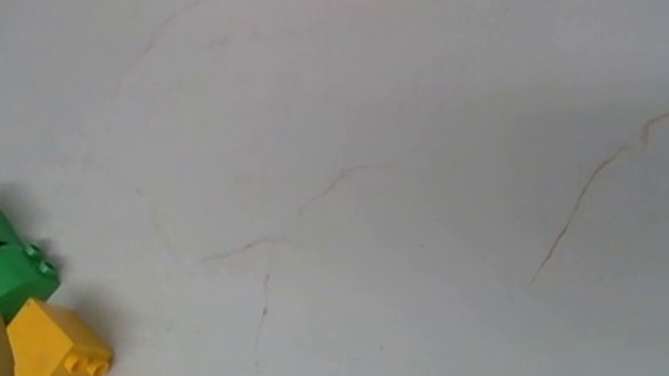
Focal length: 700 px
From the camera's view, which way should the gripper move to reach the small orange plastic brick at (60, 355): right or left?
=> left
Would someone who claims the small orange plastic brick at (60, 355) lies left of the image centre be mistaken?
=> no
